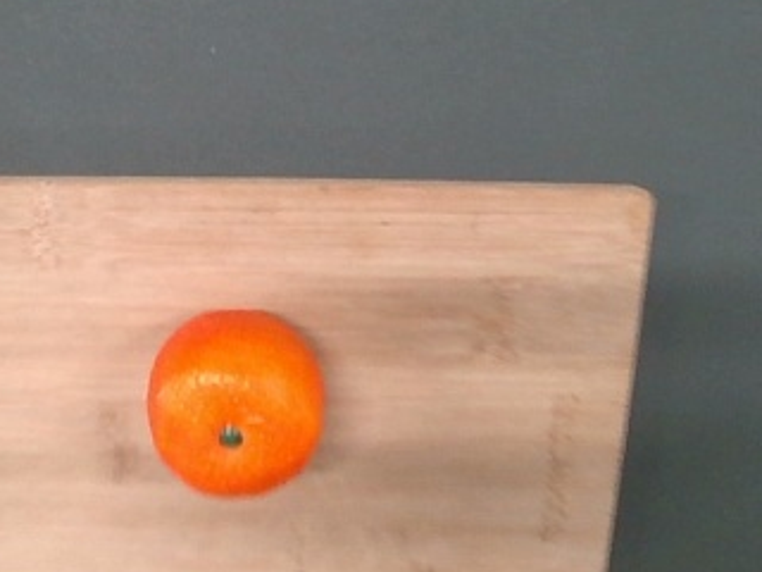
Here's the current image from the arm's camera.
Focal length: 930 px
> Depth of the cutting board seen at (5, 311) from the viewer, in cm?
38.0 cm.
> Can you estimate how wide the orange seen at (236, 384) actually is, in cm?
6.3 cm.
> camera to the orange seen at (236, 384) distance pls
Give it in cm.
32.7 cm.
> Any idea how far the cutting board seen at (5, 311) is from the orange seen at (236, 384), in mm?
114 mm.
